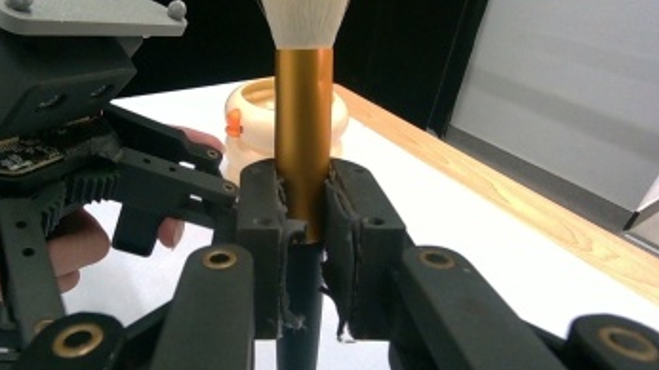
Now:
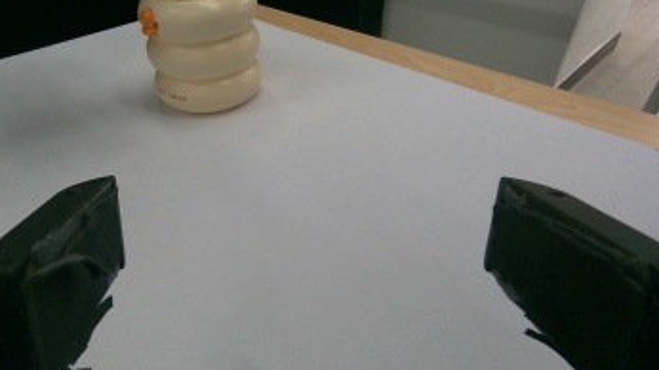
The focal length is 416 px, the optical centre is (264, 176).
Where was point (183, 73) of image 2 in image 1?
hidden
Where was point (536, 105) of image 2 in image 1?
[645, 285]
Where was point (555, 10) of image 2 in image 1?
[650, 129]
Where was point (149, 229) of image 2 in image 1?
hidden
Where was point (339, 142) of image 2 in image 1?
hidden
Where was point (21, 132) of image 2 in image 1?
hidden
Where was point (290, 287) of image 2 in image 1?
out of view
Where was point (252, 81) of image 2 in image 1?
hidden
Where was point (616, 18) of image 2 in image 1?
out of view
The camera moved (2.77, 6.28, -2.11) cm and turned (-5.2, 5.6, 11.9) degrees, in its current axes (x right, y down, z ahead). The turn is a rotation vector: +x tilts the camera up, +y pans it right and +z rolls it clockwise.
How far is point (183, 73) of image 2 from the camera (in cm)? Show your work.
Same point in image 1: hidden, so can't triangulate
Estimated depth ≈ 35.1 cm
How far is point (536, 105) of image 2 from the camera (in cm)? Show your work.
Same point in image 1: (645, 285)
Lens distortion: small
Without the rotation = (645, 285) rotated by (5.2, -5.6, -11.9) degrees = (582, 170)
Disparity in y = 170 − 105 = 65 px
Pixels from centre = 170 − 176 = -6 px
Depth = (focal length × move down − pixels from centre × move ahead) / disparity = (416 × 6.28 − (-6) × (-2.11)) / 65 = (2612.48 − 12.66) / 65 = 2599.82 / 65 = 40.0 cm
